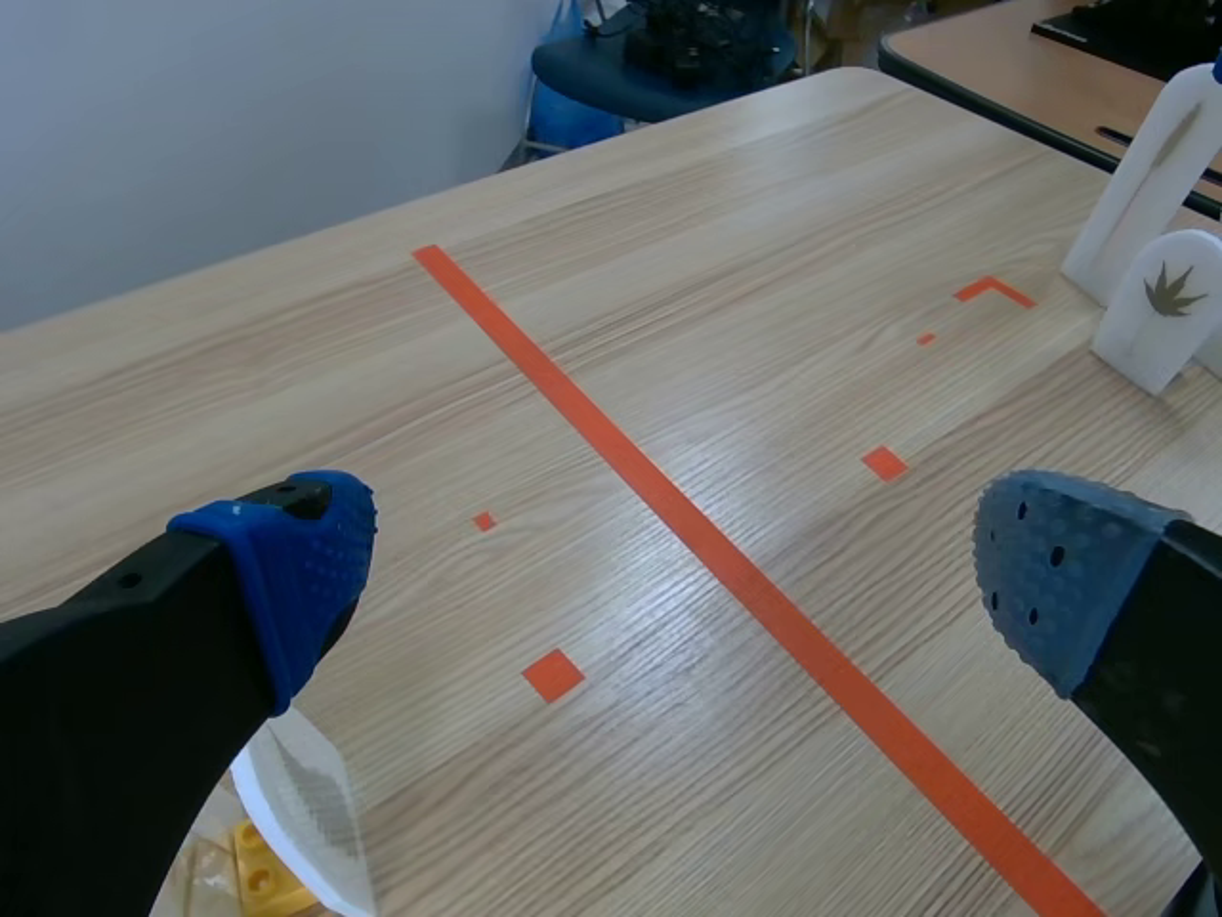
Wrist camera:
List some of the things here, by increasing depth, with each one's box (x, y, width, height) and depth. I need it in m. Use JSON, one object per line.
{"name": "dark blue chair", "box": [531, 4, 265, 118], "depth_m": 1.418}
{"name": "blue plastic bag", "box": [531, 0, 93, 149], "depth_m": 1.676}

